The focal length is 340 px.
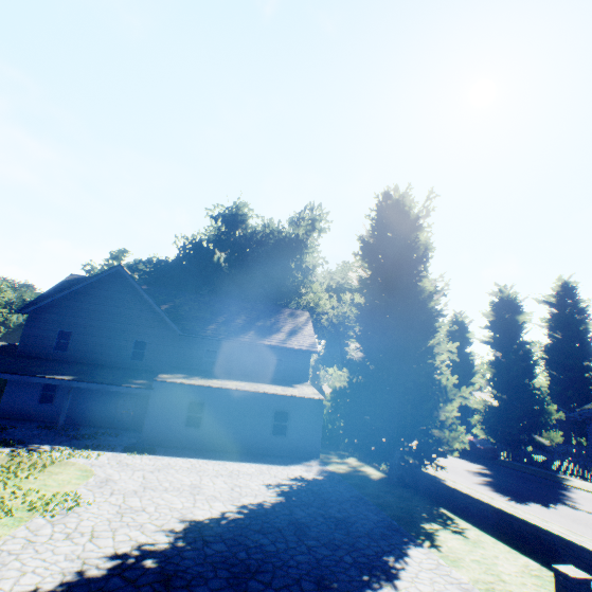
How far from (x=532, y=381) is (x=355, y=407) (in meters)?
22.8

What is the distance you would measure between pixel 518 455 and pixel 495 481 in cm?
1202

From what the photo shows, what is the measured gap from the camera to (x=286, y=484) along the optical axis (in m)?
13.6

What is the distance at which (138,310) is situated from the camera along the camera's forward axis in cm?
2494

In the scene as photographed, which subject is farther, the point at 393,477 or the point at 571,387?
the point at 571,387

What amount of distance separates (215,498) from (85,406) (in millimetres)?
16541

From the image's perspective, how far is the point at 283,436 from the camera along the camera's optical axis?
1990 cm

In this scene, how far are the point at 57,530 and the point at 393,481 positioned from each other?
1348cm

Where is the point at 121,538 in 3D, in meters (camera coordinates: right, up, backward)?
(-3.98, -5.54, -7.56)

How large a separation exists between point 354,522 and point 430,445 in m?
5.76

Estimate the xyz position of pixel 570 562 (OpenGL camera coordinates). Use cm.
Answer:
(704, -686, -845)

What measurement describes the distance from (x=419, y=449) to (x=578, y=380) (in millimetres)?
46910

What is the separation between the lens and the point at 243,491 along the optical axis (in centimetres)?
1195

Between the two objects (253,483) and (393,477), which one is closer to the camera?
(253,483)

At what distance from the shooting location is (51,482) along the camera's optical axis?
1070cm

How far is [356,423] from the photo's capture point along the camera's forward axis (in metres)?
15.1

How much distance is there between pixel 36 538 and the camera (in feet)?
23.5

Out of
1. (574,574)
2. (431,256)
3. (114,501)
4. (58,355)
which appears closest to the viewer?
(574,574)

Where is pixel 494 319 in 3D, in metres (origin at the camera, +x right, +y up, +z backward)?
(18.86, -2.29, -32.14)

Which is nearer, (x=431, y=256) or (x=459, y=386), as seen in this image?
(x=431, y=256)

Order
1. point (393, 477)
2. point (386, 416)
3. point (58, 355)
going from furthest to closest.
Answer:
point (58, 355) → point (393, 477) → point (386, 416)

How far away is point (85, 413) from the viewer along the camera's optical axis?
22622mm

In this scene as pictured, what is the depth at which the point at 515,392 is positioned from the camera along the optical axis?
29.7m
